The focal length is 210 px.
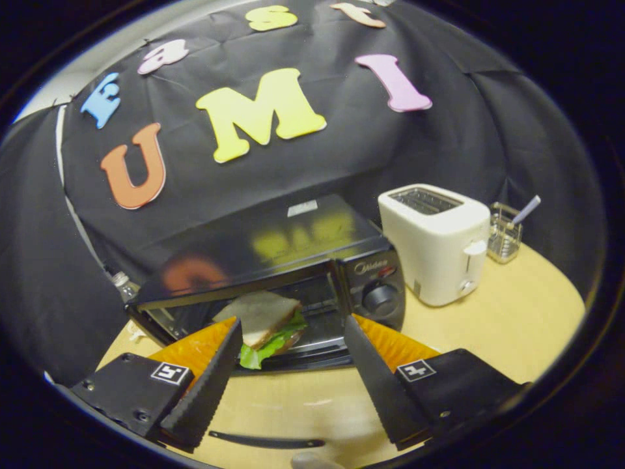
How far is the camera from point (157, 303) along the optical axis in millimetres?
179

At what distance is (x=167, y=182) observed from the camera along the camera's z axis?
21.16 inches

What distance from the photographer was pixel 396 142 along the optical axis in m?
0.541

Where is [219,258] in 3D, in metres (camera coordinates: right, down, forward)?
(-0.121, 0.036, 0.254)

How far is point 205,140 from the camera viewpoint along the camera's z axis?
1.684 ft

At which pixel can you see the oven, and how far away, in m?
[269, 250], 0.236 m

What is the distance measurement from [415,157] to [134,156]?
95.5 cm

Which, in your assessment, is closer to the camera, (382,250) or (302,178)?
(382,250)

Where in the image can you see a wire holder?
(504, 238)

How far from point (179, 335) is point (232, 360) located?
189mm

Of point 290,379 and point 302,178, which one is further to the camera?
point 302,178

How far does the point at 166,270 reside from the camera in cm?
26.2

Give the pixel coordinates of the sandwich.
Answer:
[260, 314]

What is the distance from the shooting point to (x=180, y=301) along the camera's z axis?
0.593ft

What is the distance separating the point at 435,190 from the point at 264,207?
458 mm

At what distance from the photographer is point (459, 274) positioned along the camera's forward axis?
255 millimetres

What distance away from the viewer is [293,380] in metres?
0.246

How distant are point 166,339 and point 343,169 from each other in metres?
0.602

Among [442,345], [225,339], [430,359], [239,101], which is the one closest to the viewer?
[430,359]

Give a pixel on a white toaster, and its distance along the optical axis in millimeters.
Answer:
(433,241), 258 millimeters

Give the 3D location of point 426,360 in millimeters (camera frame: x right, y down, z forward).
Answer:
(57, 65, 69)
